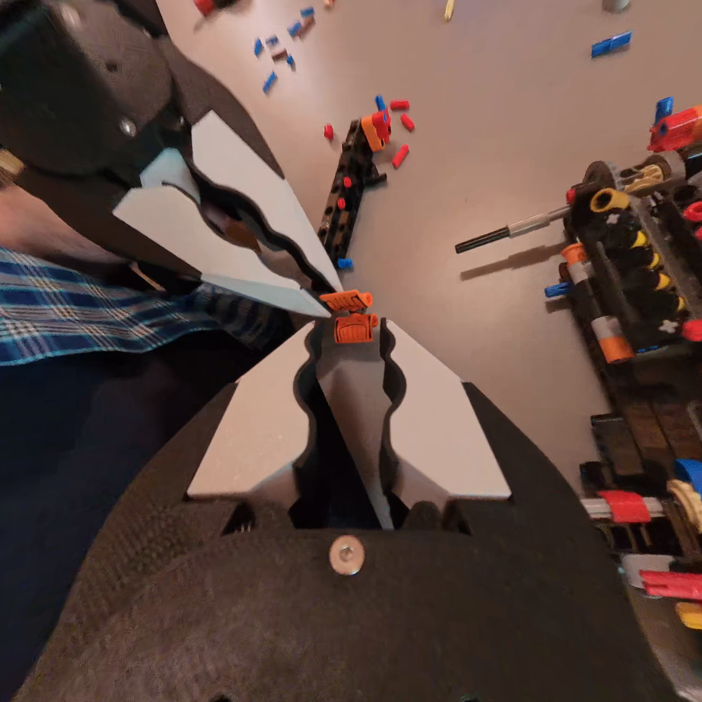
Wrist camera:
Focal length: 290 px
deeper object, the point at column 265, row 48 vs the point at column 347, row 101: point at column 265, row 48
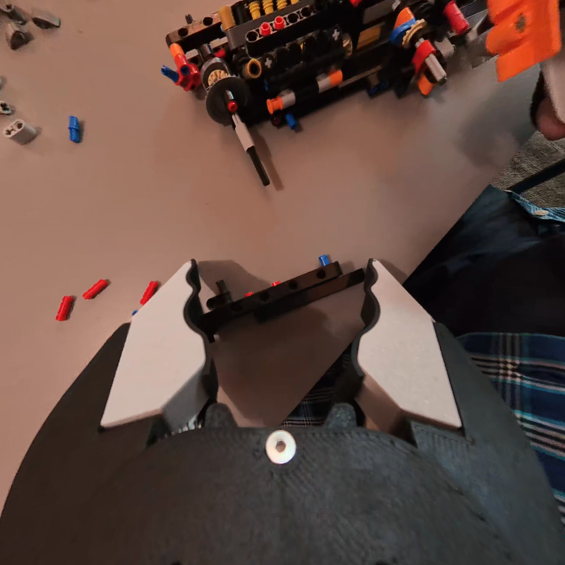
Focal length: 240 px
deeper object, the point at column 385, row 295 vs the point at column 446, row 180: point at column 446, row 180
